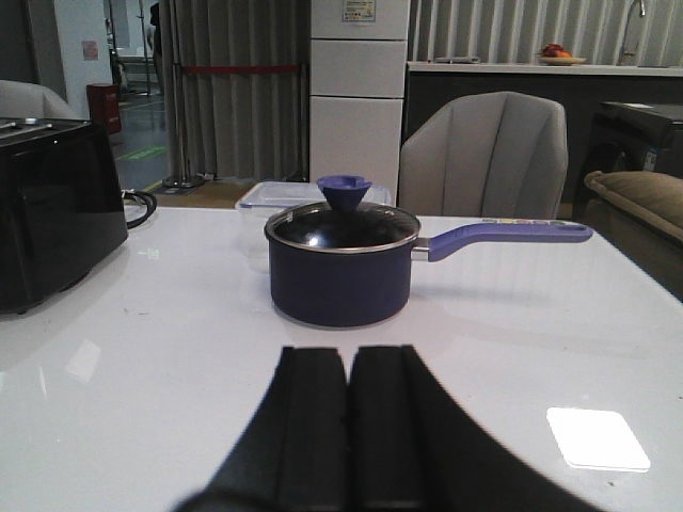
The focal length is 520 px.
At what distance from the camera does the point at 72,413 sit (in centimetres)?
43.0

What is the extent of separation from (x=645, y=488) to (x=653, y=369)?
7.05 inches

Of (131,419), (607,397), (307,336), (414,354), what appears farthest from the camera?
(307,336)

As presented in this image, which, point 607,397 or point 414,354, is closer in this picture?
point 414,354

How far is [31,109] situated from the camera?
1.64 m

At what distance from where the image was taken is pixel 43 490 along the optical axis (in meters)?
0.35

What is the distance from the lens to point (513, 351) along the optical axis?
0.54m

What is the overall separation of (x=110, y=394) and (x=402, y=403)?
1.392 ft

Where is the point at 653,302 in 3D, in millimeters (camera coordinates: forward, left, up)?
(661, -393, -73)

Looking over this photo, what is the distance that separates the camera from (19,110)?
63.49 inches

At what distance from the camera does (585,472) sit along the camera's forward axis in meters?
0.38

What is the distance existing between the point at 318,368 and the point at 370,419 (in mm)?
16

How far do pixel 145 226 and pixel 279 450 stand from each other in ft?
2.85

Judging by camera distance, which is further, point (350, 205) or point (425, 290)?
point (425, 290)

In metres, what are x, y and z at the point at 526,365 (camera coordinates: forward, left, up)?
(0.513, -0.183, -0.118)

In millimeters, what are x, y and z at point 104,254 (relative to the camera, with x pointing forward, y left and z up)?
(702, 310, -14)

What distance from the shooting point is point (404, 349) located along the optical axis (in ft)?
0.38

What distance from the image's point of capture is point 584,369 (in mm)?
510

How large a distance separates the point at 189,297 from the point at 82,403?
215 mm

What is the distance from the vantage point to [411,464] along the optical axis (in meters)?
0.09

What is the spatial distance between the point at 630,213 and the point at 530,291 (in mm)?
1020

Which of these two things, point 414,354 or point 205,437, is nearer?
point 414,354

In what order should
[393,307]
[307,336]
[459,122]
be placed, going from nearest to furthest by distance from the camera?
[307,336] → [393,307] → [459,122]
